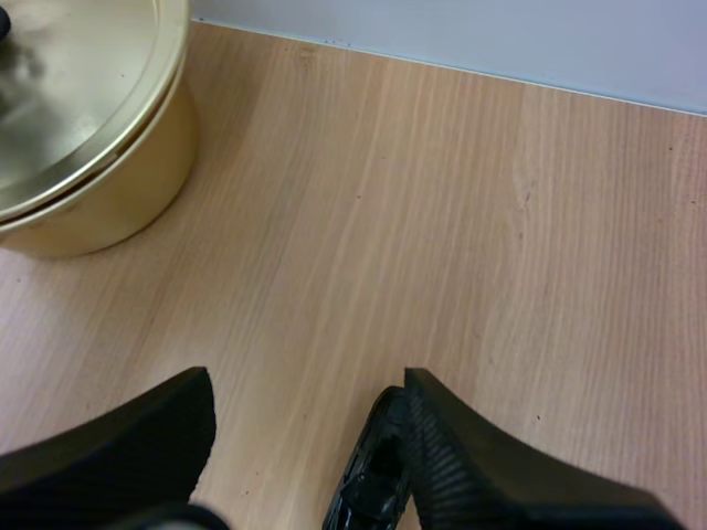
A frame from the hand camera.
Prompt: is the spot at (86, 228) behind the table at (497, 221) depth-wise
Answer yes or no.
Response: No

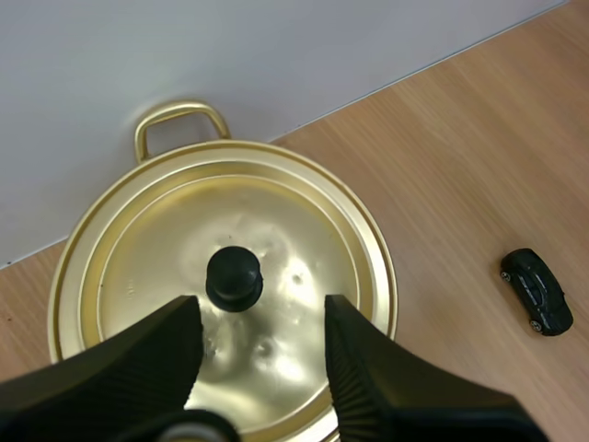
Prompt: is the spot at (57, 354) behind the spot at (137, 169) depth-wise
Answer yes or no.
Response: No

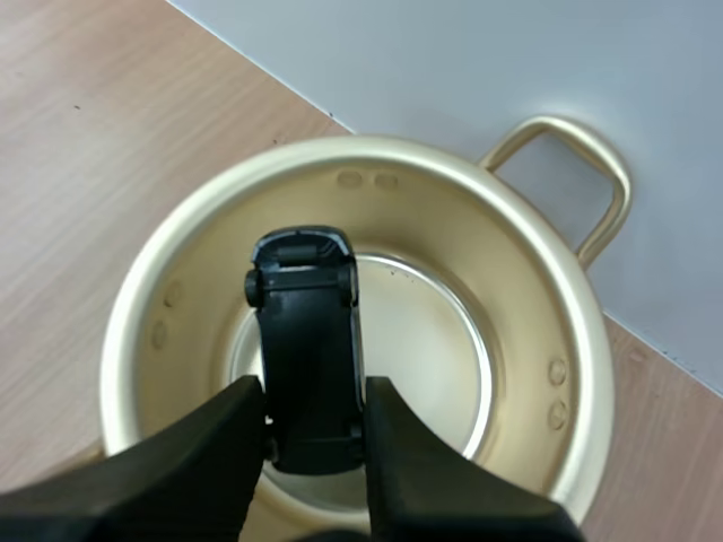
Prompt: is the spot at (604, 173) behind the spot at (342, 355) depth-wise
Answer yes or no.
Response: Yes

